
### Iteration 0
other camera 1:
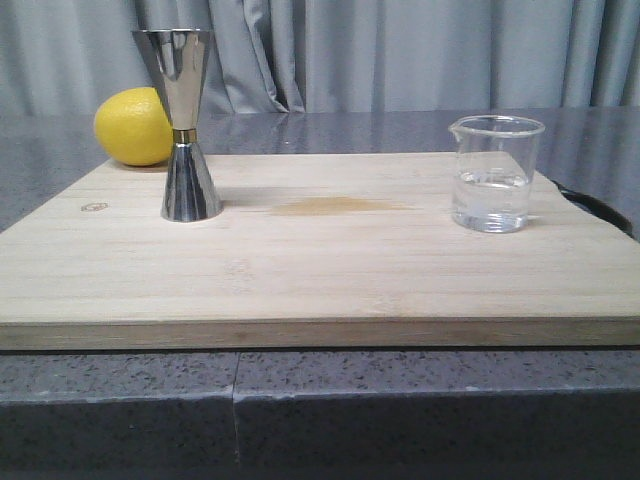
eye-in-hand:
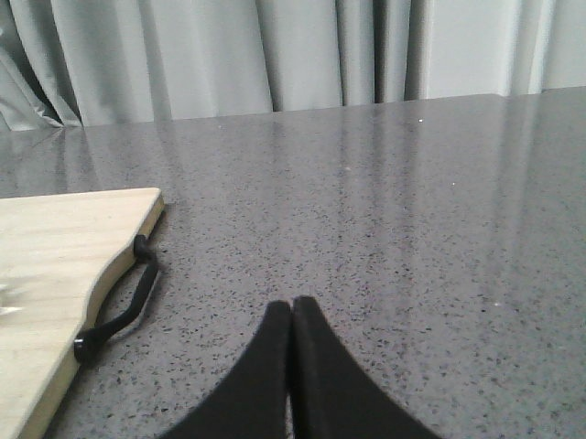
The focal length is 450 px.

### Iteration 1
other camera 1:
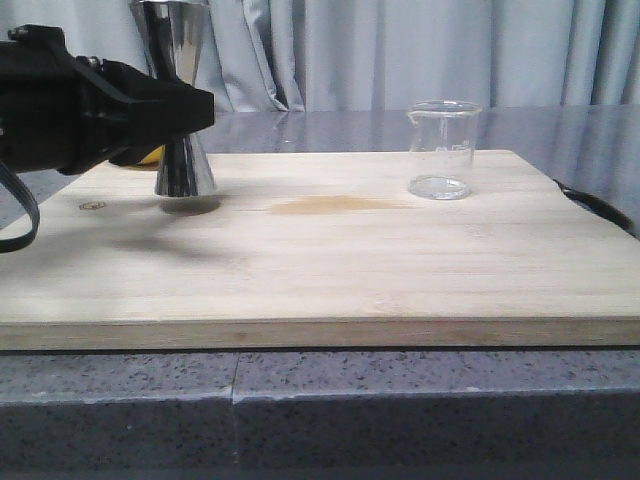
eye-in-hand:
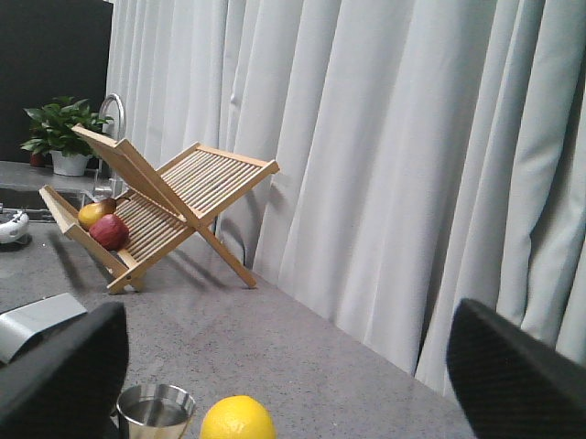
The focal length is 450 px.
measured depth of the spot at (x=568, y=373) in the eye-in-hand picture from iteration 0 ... 20.0 cm
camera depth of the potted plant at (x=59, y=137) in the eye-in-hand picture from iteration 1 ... 191.9 cm
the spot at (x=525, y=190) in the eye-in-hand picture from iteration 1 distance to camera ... 54.3 cm
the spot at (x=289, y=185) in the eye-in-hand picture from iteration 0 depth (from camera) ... 42.5 cm
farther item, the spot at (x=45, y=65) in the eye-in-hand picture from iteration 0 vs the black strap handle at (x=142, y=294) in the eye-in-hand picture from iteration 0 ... the spot at (x=45, y=65) in the eye-in-hand picture from iteration 0
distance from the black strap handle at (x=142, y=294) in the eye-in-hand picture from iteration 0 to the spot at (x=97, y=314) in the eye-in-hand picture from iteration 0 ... 3.0 cm
